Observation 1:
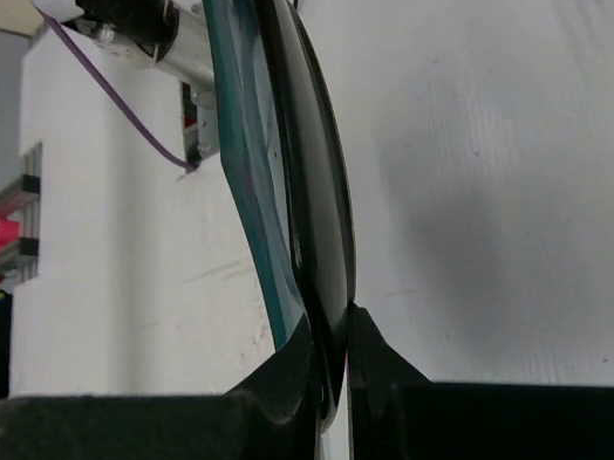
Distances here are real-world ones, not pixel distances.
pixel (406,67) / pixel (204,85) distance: 22.9 cm
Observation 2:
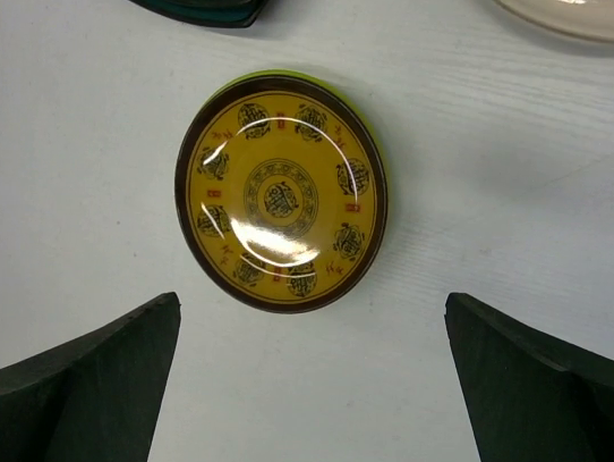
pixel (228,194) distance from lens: 30.5 cm
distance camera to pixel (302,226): 29.0 cm
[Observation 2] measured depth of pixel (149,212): 35.3 cm
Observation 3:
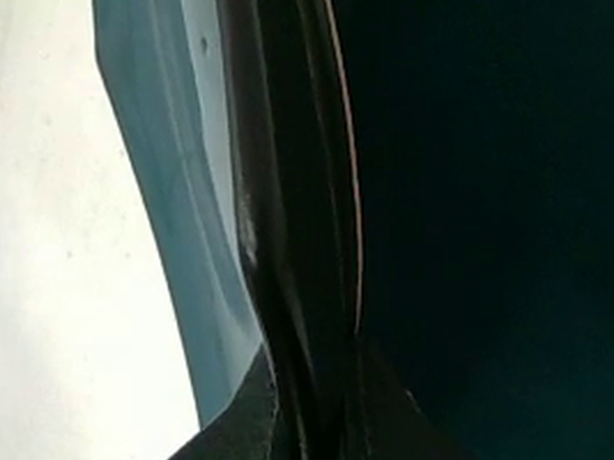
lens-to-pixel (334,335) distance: 11.6 cm
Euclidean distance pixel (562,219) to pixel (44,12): 27.7 cm
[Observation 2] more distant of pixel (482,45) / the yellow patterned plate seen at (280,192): The yellow patterned plate seen at (280,192)
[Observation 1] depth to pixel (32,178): 80.6 cm
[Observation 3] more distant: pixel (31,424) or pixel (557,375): Pixel (31,424)
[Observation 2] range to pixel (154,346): 12.6 cm
